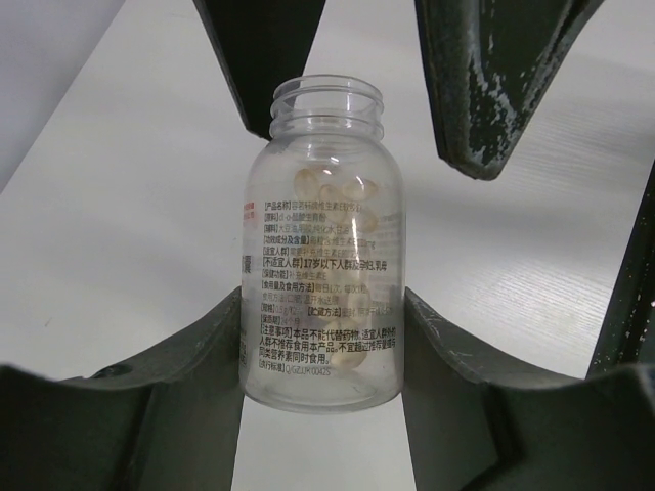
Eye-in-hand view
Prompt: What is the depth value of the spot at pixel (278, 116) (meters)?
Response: 0.122 metres from the camera.

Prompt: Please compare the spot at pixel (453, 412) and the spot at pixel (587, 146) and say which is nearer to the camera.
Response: the spot at pixel (453, 412)

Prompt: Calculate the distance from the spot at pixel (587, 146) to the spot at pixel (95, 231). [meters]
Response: Looks like 0.546 metres.

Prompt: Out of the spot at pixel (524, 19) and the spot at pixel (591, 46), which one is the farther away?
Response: That's the spot at pixel (591, 46).

